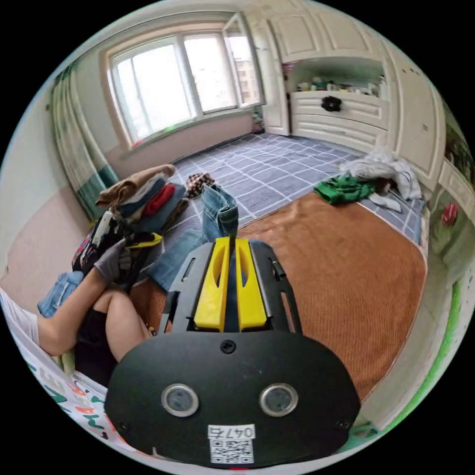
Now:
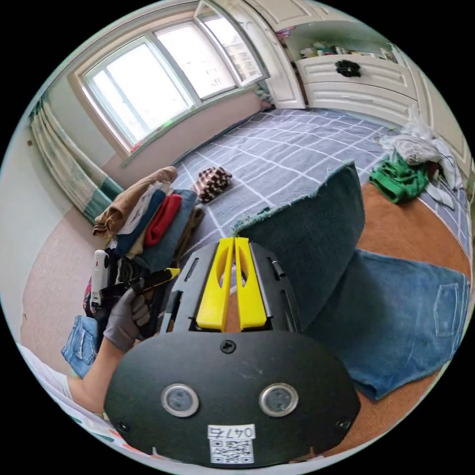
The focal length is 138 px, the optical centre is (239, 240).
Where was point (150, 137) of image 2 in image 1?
[152, 138]
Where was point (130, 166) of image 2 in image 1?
[128, 159]
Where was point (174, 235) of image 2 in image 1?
[165, 213]
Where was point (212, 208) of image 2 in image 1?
[195, 201]
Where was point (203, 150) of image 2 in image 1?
[195, 158]
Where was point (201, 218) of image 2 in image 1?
[185, 207]
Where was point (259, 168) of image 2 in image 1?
[236, 179]
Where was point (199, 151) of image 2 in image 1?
[191, 159]
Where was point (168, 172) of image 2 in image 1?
[169, 168]
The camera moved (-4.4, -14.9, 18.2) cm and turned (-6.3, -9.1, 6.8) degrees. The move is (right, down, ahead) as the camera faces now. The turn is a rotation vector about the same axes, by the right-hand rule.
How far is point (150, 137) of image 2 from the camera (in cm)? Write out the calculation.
In image 1: (152, 138)
Lens distortion: too large to triangulate
Estimated depth: about 109.6 cm
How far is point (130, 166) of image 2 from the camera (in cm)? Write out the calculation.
In image 1: (128, 159)
Lens distortion: too large to triangulate
Estimated depth: about 115.8 cm
